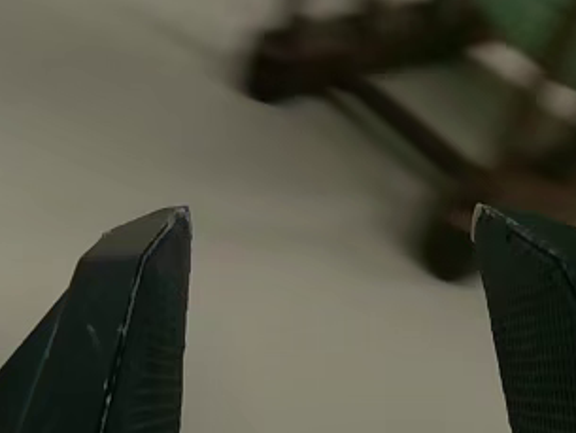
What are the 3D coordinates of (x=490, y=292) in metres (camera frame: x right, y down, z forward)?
(0.027, 0.010, 0.103)

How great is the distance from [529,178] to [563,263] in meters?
0.160

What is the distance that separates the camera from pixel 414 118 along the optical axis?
0.835 feet

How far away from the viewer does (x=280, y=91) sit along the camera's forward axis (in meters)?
0.264

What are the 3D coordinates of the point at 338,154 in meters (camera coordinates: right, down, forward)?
(0.017, -0.021, 0.254)

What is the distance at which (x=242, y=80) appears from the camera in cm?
27.0

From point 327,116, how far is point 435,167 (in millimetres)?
45

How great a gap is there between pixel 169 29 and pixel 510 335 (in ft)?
0.731

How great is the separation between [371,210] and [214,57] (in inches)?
3.57

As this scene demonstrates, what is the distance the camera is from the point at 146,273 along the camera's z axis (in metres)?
0.078

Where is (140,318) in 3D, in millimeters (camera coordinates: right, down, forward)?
(-14, 10, 74)

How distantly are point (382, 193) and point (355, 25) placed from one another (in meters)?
0.079

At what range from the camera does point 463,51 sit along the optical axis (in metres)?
0.326

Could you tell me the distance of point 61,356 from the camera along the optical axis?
6.8 centimetres

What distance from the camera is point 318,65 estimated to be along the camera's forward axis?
0.267m

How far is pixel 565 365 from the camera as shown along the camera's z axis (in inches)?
3.02

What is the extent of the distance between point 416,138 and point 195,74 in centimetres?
8.3

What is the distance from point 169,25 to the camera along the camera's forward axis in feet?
0.945

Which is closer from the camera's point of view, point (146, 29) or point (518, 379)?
point (518, 379)
